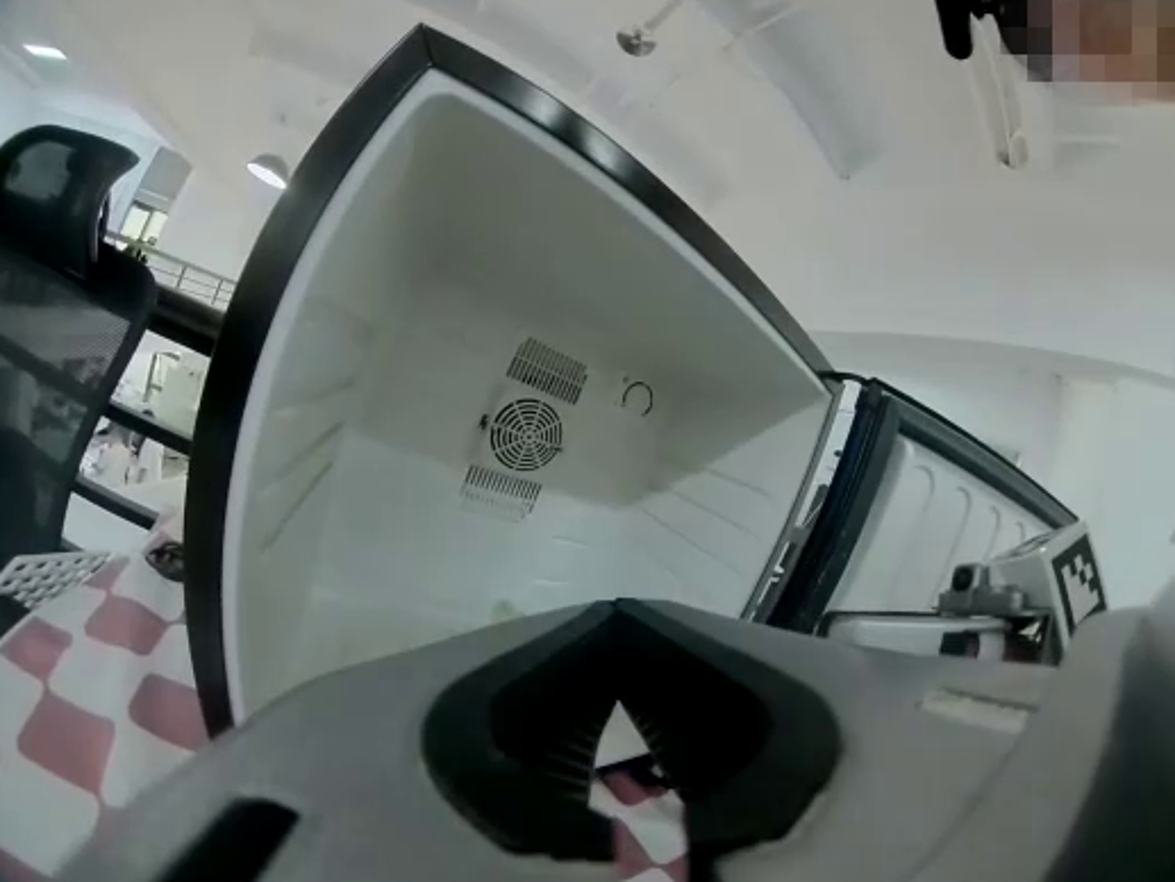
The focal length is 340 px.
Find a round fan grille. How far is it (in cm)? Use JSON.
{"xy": [526, 433], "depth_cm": 38.9}
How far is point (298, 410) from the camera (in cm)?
15.1
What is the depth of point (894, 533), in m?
0.256
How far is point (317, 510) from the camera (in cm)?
27.6
